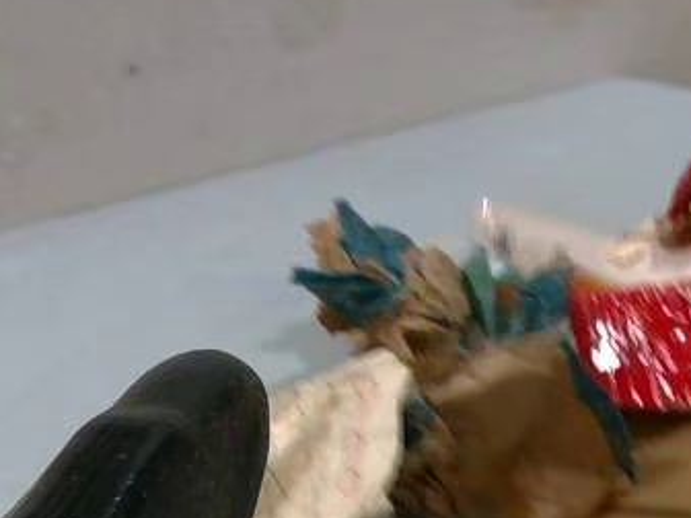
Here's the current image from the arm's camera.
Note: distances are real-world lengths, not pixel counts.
**Question:** dist point [597, 354] to point [212, 449]?
**Answer:** 23.1 centimeters.

**Question:** By what amount is point [597, 354] deeper than point [212, 449]?
**Answer:** 20.6 centimeters.

**Question:** Could you tell me how far apart point [116, 42] and point [578, 405] really are?
**Answer:** 74.9 centimeters.

**Question:** Estimate the distance between the camera and point [356, 329].
**Answer:** 38.4 centimeters.

**Question:** I need to know if point [399, 249] is closer than 30 centimeters to the camera.
**Answer:** No.

**Question:** Would you say point [116, 42] or point [578, 405] is farther from the camera?
**Answer:** Point [116, 42].

